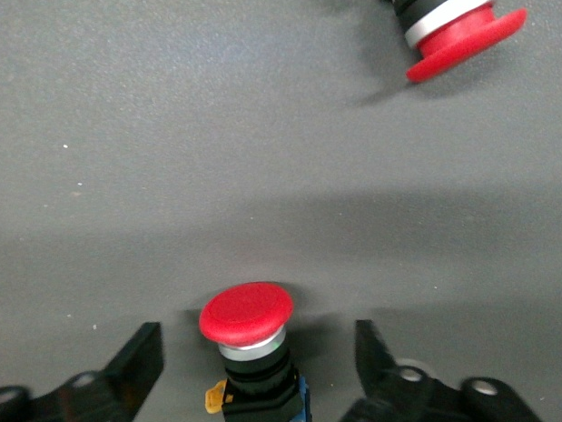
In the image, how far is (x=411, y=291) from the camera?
161 millimetres

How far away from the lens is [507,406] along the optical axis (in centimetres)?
9.1

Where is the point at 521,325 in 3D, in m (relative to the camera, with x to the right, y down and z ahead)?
(0.113, 0.054, 0.163)

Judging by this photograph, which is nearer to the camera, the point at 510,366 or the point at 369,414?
the point at 369,414

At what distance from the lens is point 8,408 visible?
0.09 m

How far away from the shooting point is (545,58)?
137mm

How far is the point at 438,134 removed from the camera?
0.14 meters

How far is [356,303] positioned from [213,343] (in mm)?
72

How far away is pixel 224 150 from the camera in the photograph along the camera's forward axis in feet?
0.49

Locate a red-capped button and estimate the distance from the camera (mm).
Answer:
[248, 340], 132 mm

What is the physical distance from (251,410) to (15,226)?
134 mm

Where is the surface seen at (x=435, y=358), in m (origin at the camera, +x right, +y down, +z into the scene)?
(0.075, 0.071, 0.168)

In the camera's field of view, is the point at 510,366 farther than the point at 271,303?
Yes

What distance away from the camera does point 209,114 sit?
0.15 meters

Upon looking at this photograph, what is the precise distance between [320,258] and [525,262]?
3.63 inches

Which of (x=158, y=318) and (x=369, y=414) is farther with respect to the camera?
(x=158, y=318)

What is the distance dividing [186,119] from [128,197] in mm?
44

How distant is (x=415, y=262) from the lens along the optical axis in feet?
0.52
